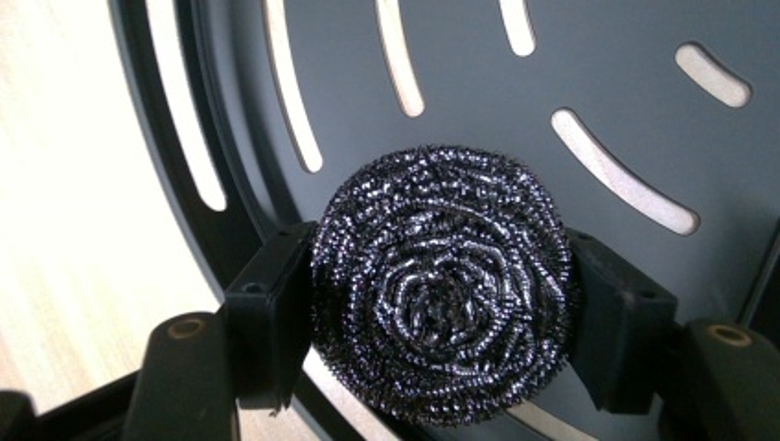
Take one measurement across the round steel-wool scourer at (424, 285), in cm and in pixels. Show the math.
Physical size ≈ 5.2 cm
Opposite edges: (315, 285), (573, 285)
Size in pixels = 573 - 315 = 258 px
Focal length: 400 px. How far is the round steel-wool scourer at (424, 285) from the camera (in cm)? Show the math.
Depth = focal length · physical size / size in pixels = 400 · 5.2 / 258 = 8.1 cm
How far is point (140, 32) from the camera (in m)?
0.114
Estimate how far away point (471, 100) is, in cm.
13.4
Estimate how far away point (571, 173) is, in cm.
13.1
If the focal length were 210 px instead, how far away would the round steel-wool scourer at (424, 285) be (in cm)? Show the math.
Depth = focal length · physical size / size in pixels = 210 · 5.2 / 258 = 4.2 cm
